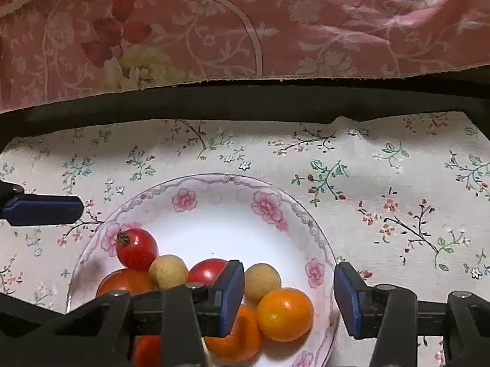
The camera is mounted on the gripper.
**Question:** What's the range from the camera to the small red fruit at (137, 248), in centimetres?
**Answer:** 21.4

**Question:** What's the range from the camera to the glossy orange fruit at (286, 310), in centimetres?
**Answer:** 17.9

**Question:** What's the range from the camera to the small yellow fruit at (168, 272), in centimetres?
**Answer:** 21.2

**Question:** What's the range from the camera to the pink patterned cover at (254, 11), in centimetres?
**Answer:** 25.1

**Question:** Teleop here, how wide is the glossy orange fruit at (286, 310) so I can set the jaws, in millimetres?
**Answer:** 31

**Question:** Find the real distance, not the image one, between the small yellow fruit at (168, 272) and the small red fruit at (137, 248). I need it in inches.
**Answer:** 1.1

